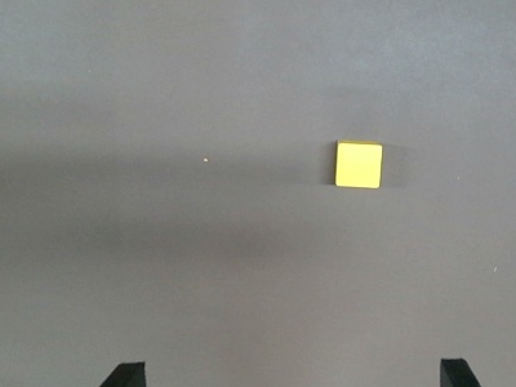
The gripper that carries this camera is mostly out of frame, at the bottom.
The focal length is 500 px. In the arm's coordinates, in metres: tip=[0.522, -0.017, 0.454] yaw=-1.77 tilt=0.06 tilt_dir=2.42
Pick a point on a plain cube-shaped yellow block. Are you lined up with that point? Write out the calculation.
Plain cube-shaped yellow block: pixel (359, 156)
Going straight down, the gripper lands at: (325, 173)
Gap right in the image ≈ 0.039 m
Gap up in the image ≈ 0.024 m
Image right, in the arm's axes = (cos(yaw), sin(yaw)) = (cos(-1.77), sin(-1.77)) = (-0.198, -0.980)
Image up, in the arm's axes = (-sin(yaw), cos(yaw)) = (0.980, -0.198)
Move = gap right × image right + gap up × image up = 0.039 × (-0.198, -0.980) + 0.024 × (0.980, -0.198) = (0.016, -0.043) m
Target = tip + move = (0.522, -0.017) + (0.016, -0.043) = (0.538, -0.060) m
Distance to move = √(0.016² + (-0.043)²) = 0.046 m
Lined up (within 0.02 m)? 0.046 ≥ 0.02, so no
